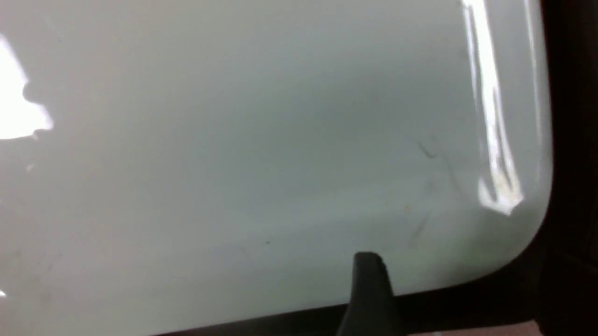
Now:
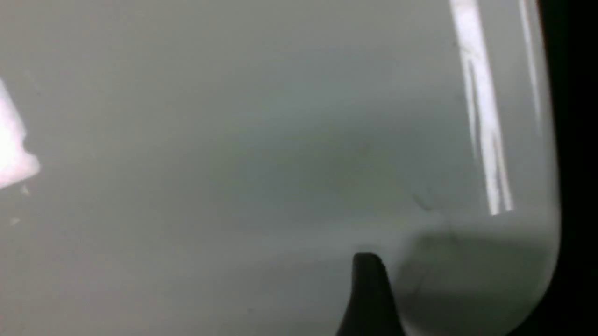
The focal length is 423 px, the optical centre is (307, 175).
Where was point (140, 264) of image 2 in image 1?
[107, 144]
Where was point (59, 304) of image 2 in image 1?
[43, 192]
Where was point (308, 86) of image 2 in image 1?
out of view
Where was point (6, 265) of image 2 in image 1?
out of view
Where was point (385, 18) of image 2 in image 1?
out of view
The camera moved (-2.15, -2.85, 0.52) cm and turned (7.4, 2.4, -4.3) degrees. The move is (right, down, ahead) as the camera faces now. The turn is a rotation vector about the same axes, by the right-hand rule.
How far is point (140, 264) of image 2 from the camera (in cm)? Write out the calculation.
In image 1: (107, 144)
Lens distortion: small
With the camera's turn undone = (107, 144) rotated by (-7.4, -2.4, 4.3) degrees = (87, 183)
Disparity in y = 183 - 264 = -81 px
Pixels from centre = 183 - 175 = 8 px
Depth = (focal length · move down - pixels from centre · move ahead) / disparity = (423 · (-2.85) - 8 · 0.52) / (-81) = (-1205.55 - 4.16) / (-81) = -1209.71 / (-81) = 14.9 cm
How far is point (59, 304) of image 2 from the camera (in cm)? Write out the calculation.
In image 1: (43, 192)
Lens distortion: small
With the camera's turn undone = (43, 192) rotated by (-7.4, -2.4, 4.3) degrees = (12, 227)
Disparity in y = 227 - 304 = -77 px
Pixels from centre = 227 - 175 = 52 px
Depth = (focal length · move down - pixels from centre · move ahead) / disparity = (423 · (-2.85) - 52 · 0.52) / (-77) = (-1205.55 - 27.04) / (-77) = -1232.59 / (-77) = 16.0 cm
